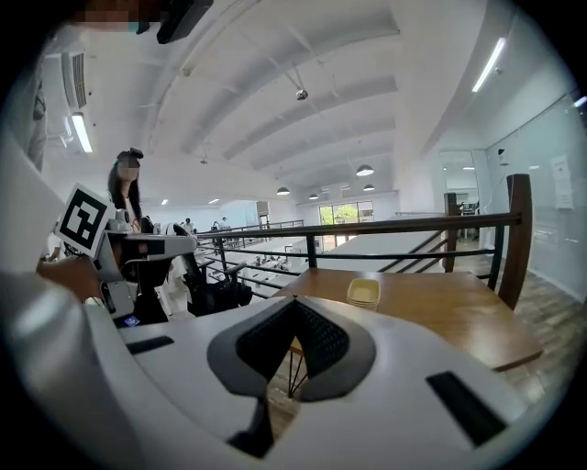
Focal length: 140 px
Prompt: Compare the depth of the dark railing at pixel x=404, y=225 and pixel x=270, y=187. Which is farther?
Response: pixel x=270, y=187

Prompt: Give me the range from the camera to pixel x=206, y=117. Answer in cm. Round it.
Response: around 235 cm

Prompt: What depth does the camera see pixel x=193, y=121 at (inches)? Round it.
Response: around 92 in

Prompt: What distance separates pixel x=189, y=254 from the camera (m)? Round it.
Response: around 0.77 m

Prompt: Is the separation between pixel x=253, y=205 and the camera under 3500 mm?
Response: nope

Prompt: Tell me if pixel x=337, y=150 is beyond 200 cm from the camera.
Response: yep

